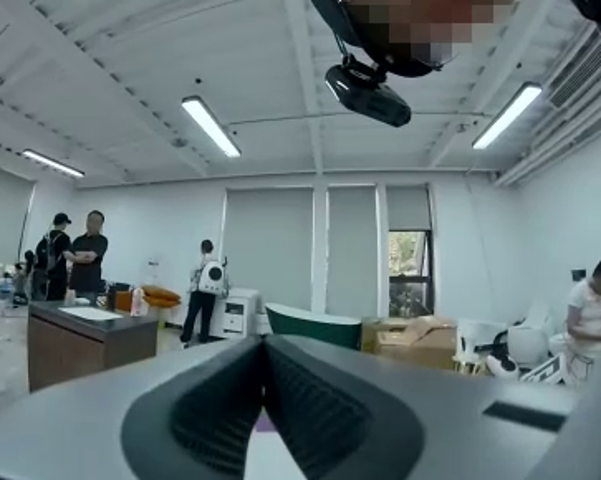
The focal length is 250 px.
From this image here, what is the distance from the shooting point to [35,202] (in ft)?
10.605

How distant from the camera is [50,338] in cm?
98.8

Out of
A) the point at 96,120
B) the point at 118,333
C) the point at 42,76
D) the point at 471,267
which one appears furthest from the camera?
the point at 471,267

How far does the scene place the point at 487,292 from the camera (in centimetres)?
350.1

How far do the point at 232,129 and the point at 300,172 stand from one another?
1421 millimetres

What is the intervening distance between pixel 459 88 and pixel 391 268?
263.0cm

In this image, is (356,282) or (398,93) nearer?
(398,93)

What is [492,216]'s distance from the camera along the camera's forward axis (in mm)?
3586

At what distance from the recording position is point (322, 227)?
393.5cm

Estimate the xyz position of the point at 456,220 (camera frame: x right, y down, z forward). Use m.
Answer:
(2.409, -0.251, 3.666)

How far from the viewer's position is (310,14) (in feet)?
4.516

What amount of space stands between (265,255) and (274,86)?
100.58 inches

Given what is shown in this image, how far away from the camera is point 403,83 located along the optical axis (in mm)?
2080

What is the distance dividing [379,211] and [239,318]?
2.612 metres

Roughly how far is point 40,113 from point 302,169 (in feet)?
12.552

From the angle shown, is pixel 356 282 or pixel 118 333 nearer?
pixel 118 333

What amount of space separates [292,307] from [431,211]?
2.622m

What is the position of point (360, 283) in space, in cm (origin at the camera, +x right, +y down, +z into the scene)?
(91.0, 67.1, 385.2)

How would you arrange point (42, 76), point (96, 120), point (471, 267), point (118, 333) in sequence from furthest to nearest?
point (471, 267)
point (96, 120)
point (42, 76)
point (118, 333)

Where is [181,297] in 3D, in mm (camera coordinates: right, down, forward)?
(-1912, 973, 3776)

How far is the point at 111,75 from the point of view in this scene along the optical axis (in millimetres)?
1673

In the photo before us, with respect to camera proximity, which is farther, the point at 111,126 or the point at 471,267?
the point at 471,267

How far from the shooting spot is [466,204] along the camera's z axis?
3.660 meters
